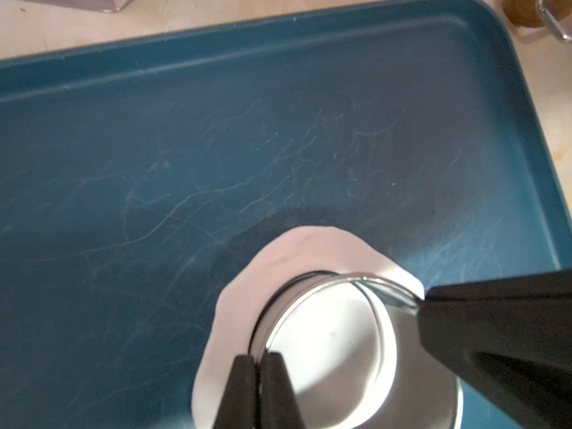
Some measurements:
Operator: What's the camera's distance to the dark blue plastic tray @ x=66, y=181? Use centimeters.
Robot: About 10.1 centimeters.
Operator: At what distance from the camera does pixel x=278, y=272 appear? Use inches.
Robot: About 4.9 inches.
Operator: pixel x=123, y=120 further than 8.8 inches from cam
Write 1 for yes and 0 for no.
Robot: 0
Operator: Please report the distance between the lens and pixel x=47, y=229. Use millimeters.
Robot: About 98 millimeters.
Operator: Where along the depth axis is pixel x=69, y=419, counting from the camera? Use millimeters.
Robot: About 95 millimeters.
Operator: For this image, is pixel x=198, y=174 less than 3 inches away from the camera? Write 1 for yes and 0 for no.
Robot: 0
